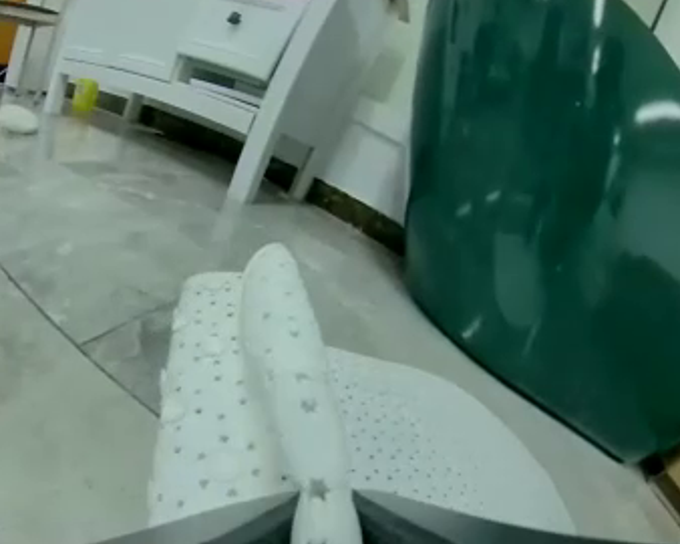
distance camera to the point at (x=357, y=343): 0.382 m.
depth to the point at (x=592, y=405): 0.468 m.
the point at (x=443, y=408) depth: 0.329 m.
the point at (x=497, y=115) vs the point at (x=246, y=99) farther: The point at (x=246, y=99).
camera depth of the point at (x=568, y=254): 0.428 m.
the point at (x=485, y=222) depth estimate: 0.487 m.
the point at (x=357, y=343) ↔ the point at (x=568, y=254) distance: 0.365 m.
